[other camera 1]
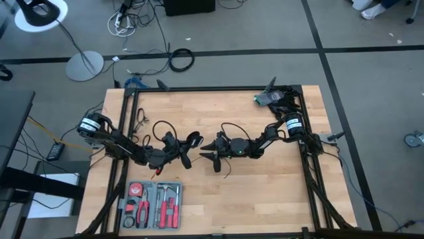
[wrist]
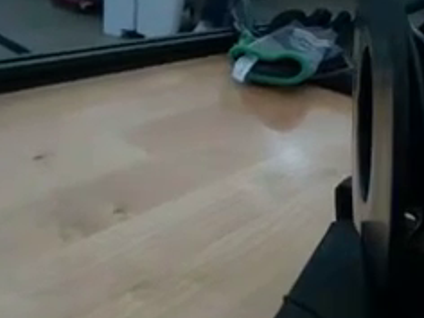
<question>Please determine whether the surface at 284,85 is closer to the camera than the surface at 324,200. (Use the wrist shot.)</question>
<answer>No.</answer>
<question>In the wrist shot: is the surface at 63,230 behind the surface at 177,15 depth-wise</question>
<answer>No.</answer>
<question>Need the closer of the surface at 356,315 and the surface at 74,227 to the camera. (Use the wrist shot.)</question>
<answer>The surface at 356,315.</answer>
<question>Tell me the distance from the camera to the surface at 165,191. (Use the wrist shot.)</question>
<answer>About 0.359 m.</answer>
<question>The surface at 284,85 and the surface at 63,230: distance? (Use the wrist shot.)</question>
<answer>About 0.291 m.</answer>
